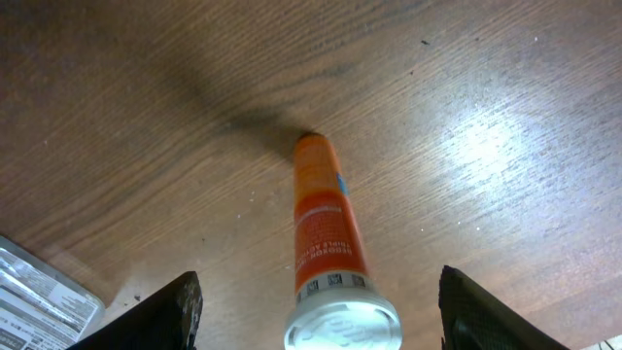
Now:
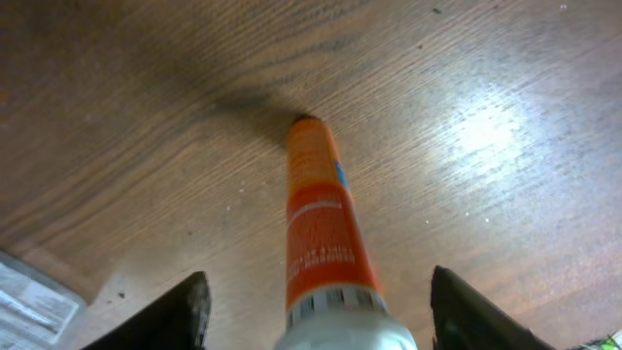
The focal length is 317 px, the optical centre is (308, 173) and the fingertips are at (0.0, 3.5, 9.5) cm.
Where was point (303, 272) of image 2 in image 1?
[309, 261]
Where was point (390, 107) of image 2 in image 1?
[385, 125]
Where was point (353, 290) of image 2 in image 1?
[349, 275]
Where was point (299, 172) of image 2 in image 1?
[305, 182]
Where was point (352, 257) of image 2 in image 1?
[349, 250]
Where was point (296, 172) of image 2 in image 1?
[302, 182]
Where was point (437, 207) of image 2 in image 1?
[431, 216]
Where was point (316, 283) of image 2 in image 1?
[319, 270]
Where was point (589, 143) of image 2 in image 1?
[568, 158]
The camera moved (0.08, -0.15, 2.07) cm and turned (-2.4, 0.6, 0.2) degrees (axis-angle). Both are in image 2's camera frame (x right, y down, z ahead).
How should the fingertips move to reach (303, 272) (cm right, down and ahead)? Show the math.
In image 1: (309, 261)
Lens distortion: small
With the camera's turn undone = (309, 261) rotated by (2.4, -0.6, -0.2) degrees = (306, 247)
Disparity in y = 247 − 272 = -25 px
Pixels from centre = 247 − 173 = 74 px
Depth = (focal length × move down − pixels from centre × move ahead) ÷ disparity = (317 × (-0.15) − 74 × 2.07) ÷ (-25) = (-47.55 − 153.18) ÷ (-25) = -200.73 ÷ (-25) = 8.0 cm
Right of the camera = (x − centre x) × depth ÷ focal length = (303 − 308) × 8.0 ÷ 317 = -0.1 cm
Down from the camera = (y − centre y) × depth ÷ focal length = (272 − 173) × 8.0 ÷ 317 = 2.5 cm
Offset = (right, down, depth) − fingertips = (-0.1, 2.5, 8.0) − (0.0, 3.5, 9.5) = (-0.1, -1.0, -1.5) cm
Is that point where the fingertips would close? maybe
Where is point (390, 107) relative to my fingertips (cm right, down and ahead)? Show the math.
In image 1: (385, 125)
Lens distortion: small
With the camera's turn undone = (385, 125) rotated by (2.4, -0.6, -0.2) degrees = (382, 111)
Disparity in x = 382 − 390 = -8 px, too small to triangulate
Depth ≈ 18.3 cm
Right of the camera = (x − centre x) × depth ÷ focal length = (390 − 308) × 18.3 ÷ 317 = 4.7 cm
Down from the camera = (y − centre y) × depth ÷ focal length = (107 − 173) × 18.3 ÷ 317 = -3.8 cm
Offset = (right, down, depth) − fingertips = (4.7, -3.8, 18.3) − (0.0, 3.5, 9.5) = (4.7, -7.3, 8.8) cm
Is that point where the fingertips would close? no
